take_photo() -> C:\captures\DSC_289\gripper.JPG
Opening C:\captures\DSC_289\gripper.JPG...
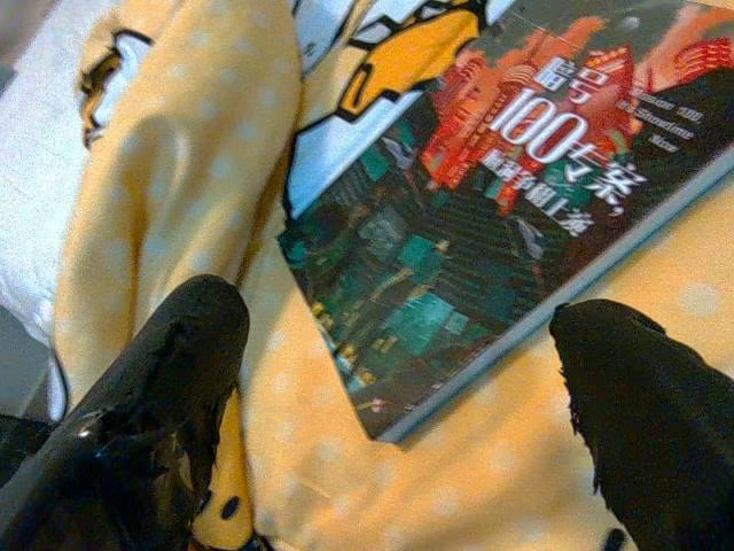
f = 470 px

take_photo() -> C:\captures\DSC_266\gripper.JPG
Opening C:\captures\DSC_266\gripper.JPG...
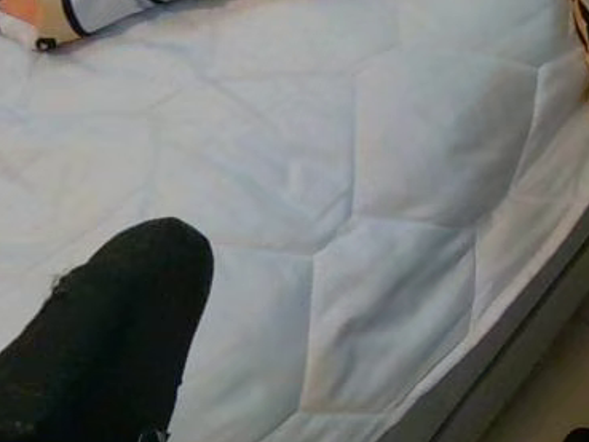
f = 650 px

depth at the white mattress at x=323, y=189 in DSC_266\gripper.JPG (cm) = 37.4
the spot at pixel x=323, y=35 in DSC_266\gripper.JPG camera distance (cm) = 40.8
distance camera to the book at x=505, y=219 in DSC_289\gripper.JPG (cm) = 19.1
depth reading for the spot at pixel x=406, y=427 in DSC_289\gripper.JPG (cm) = 18.6
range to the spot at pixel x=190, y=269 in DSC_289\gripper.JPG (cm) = 23.9
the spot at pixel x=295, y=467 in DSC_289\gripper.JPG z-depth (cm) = 21.4
